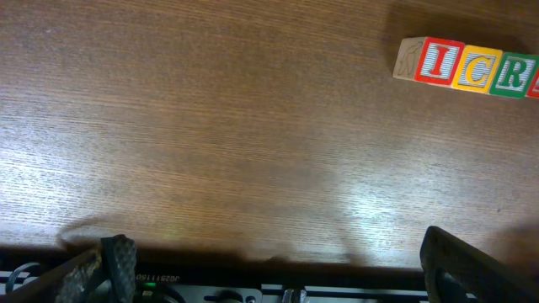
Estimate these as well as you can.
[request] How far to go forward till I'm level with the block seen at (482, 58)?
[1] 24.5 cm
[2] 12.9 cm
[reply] 2
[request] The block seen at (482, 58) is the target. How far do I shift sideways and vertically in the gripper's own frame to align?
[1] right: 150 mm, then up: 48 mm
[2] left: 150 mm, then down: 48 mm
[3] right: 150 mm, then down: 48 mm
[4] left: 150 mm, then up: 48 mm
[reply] 1
